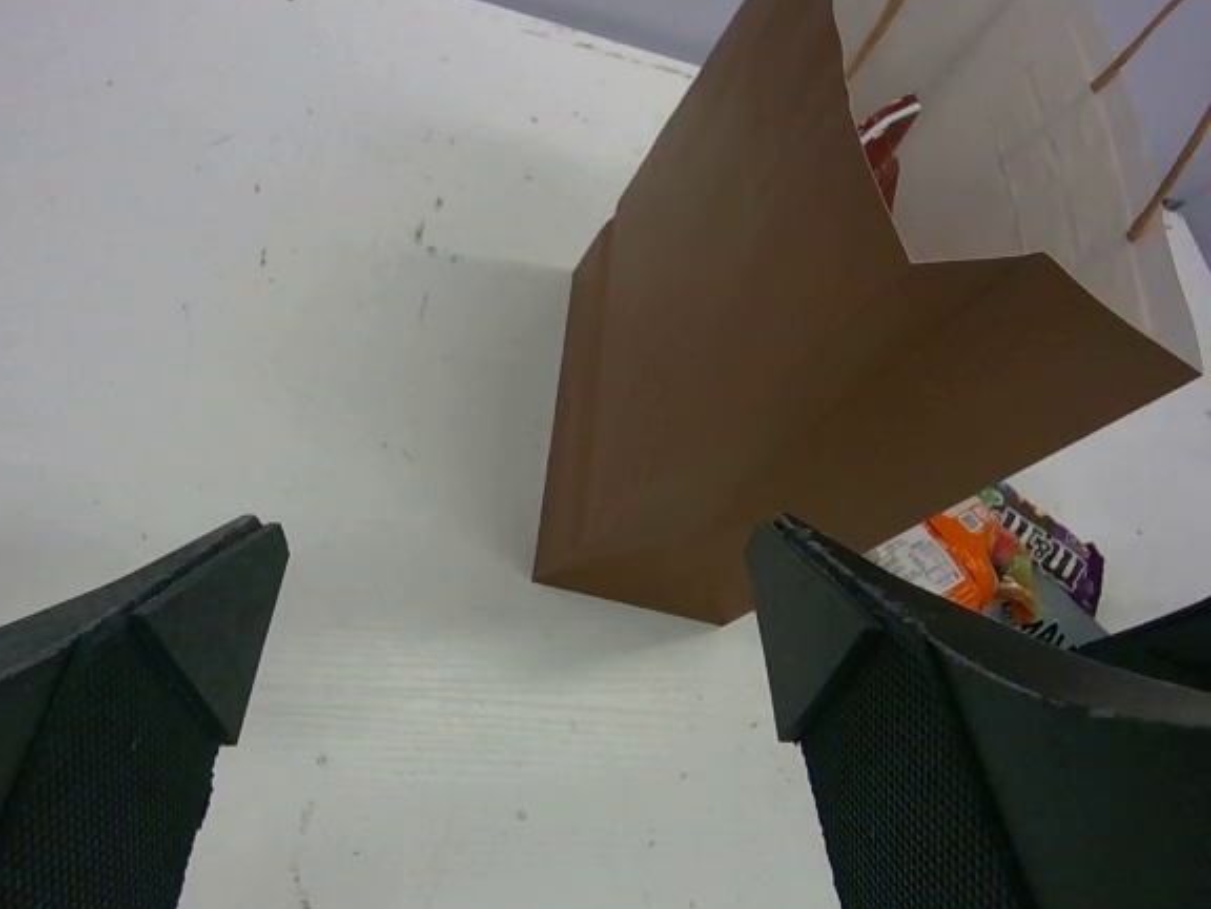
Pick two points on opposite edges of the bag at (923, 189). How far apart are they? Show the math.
Actual size ≈ 27.8 cm
Edge pixels: (562, 377), (1124, 86)
Apparent size = √((1124 - 562)² + (377 - 86)²) = 633 px
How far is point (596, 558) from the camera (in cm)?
38.6
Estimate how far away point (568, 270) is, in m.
0.521
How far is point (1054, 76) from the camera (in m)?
0.321
